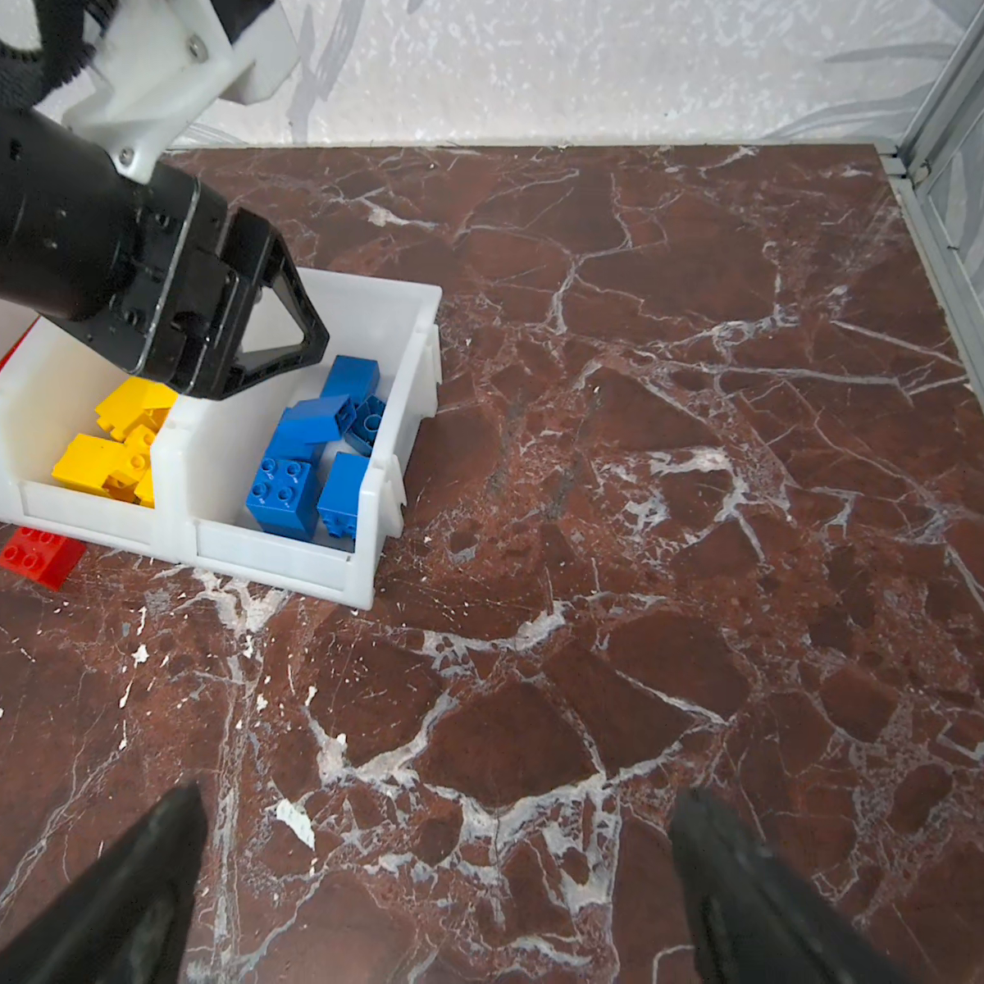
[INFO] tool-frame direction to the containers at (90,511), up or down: down
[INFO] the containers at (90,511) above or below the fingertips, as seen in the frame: above
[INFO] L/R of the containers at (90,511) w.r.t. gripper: left
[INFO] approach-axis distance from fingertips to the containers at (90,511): 0.23 m
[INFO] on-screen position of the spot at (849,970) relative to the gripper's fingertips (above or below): below
